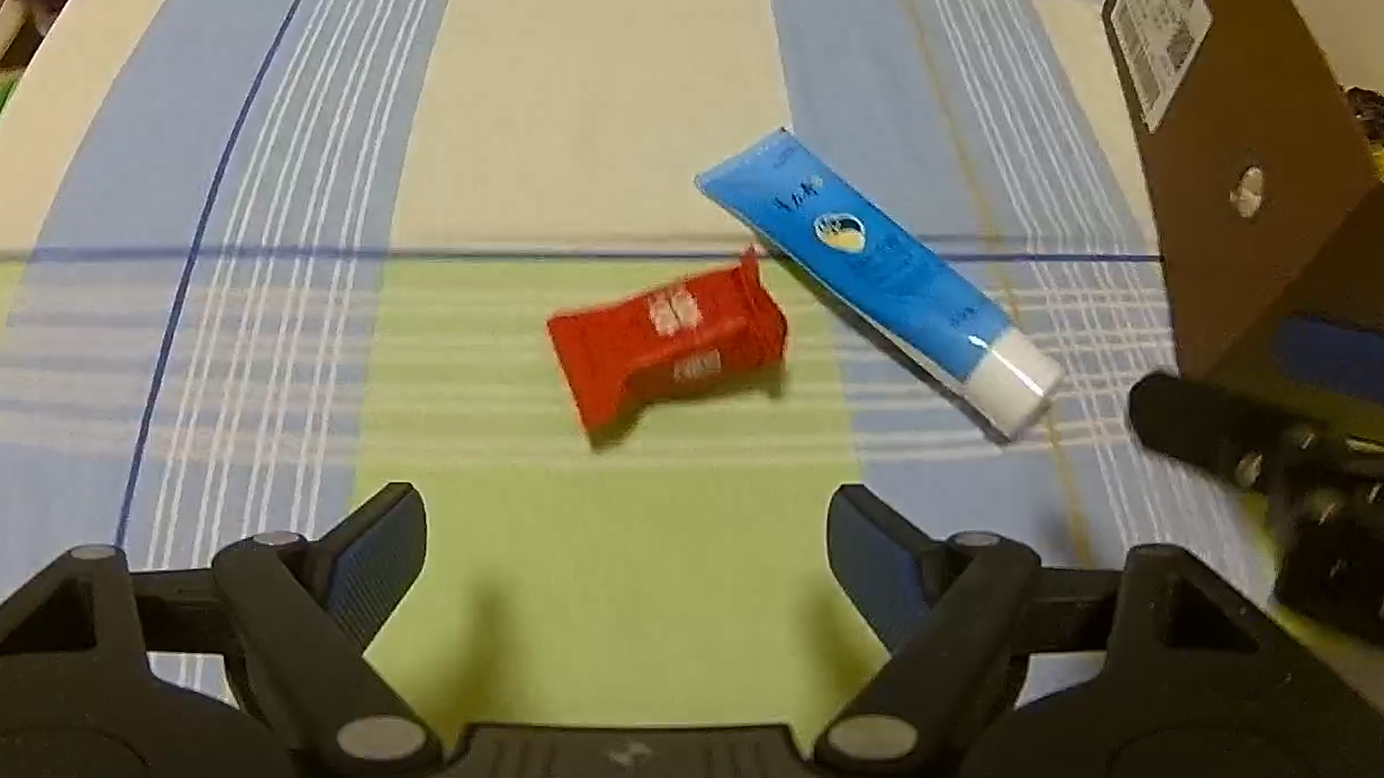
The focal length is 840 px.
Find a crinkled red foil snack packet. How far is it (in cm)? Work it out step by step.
Location: (667, 339)
Endpoints: (567, 383), (780, 306)
Apparent span = sqrt((780 - 567)^2 + (383 - 306)^2) = 226 px
Actual span ≈ 6.6 cm
Distance = focal length * actual span / apparent span = 840 * 6.6 / 226 = 24.5 cm
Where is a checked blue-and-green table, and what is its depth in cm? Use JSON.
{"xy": [541, 52], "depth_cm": 33.7}
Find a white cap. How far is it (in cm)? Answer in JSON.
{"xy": [1012, 383], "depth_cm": 23.3}
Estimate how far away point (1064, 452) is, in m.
0.246
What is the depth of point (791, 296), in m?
0.275
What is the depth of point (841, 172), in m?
0.308
